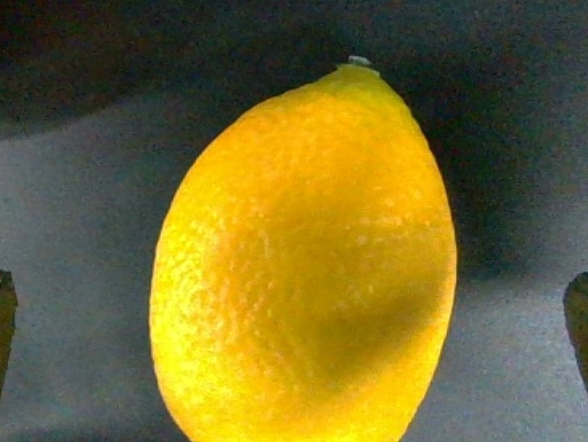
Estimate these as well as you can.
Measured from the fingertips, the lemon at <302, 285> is 7 millimetres away.
